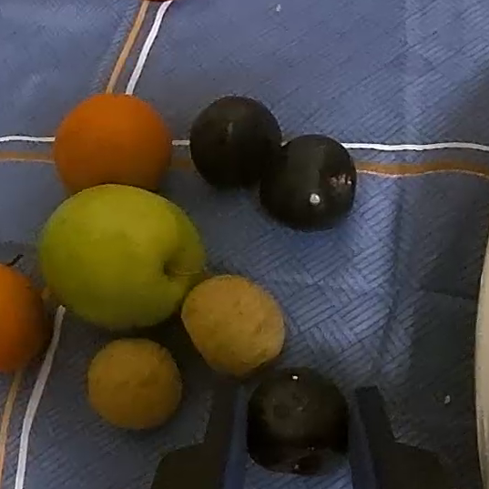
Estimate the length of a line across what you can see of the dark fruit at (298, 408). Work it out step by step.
Physical size ≈ 2.5 cm
Endpoints: (298, 368), (298, 474)
Size in pixels = 474 - 368 = 106 px
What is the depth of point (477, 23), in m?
0.169
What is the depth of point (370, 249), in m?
0.150
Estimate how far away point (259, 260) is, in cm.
15.7
